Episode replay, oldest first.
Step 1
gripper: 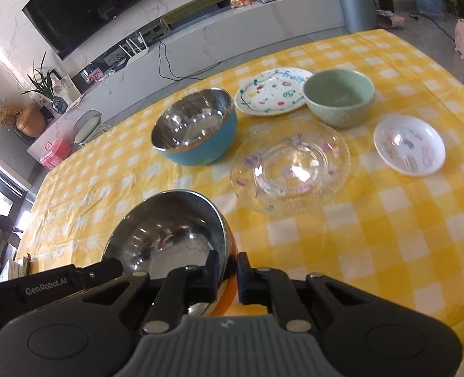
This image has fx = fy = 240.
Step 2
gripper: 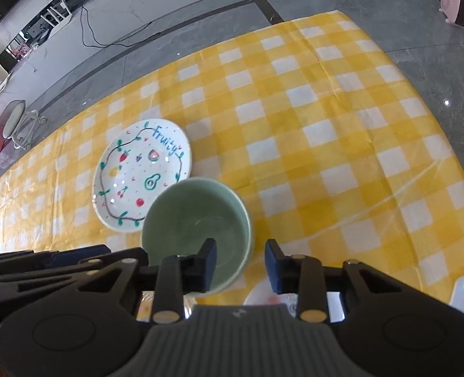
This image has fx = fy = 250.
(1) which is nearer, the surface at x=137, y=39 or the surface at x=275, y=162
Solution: the surface at x=275, y=162
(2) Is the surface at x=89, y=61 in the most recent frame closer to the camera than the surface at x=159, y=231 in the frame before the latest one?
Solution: no
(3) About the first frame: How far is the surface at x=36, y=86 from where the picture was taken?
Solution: 59.2 in
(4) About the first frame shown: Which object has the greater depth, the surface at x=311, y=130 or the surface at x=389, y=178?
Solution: the surface at x=311, y=130
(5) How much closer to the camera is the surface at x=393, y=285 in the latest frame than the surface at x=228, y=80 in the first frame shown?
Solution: 16.7 in
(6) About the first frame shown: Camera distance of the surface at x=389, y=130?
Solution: 10.0 in
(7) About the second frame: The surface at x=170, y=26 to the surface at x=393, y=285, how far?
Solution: 56.9 in
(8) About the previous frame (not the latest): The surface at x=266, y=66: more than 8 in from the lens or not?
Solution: yes
